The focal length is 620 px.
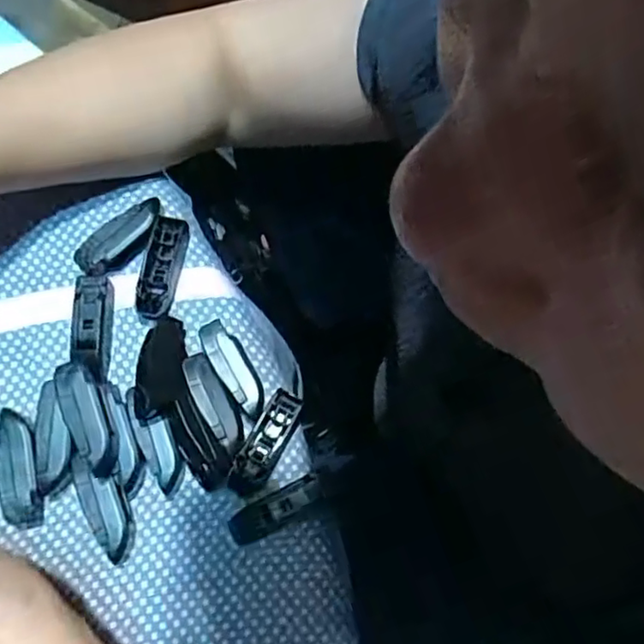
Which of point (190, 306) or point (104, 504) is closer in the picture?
point (104, 504)

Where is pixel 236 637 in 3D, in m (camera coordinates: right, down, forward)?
(-0.040, 0.150, 0.293)

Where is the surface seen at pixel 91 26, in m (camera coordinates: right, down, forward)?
(-0.421, -0.539, 1.123)

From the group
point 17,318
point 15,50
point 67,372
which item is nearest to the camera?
point 67,372

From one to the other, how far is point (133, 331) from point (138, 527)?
3.95 inches

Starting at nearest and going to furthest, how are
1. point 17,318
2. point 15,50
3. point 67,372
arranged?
point 67,372
point 17,318
point 15,50

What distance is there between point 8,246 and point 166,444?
0.147m

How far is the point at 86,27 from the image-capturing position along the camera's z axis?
3.704 feet

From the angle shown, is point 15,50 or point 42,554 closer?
point 42,554

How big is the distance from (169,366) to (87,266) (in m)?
0.072

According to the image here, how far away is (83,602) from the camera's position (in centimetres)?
29.5

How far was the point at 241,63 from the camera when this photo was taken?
0.357 meters

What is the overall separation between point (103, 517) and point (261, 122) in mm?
235

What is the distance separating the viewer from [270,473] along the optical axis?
31.2 centimetres

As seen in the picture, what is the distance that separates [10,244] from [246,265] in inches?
27.63

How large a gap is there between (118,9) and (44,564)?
0.998 meters

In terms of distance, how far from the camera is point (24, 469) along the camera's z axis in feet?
0.982

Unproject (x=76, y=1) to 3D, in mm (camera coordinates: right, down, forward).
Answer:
(-413, -540, 1037)

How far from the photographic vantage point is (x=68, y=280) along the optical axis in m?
0.338

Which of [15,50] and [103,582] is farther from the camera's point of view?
[15,50]

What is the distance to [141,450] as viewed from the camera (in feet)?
0.998

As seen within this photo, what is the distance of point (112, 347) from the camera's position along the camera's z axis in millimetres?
329

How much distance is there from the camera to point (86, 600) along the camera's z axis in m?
0.296
